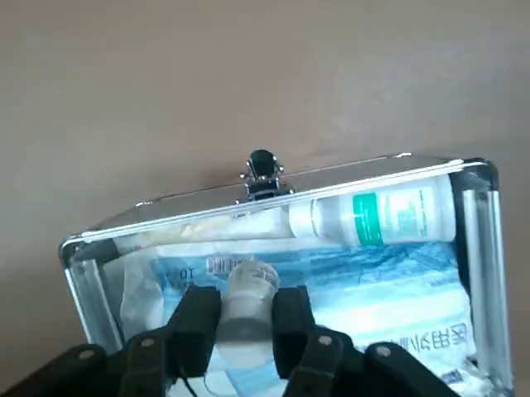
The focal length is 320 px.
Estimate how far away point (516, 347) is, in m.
0.32
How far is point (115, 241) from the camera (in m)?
0.22
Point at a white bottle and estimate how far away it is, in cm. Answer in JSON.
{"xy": [412, 211], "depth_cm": 18.6}
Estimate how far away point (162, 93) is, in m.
0.28
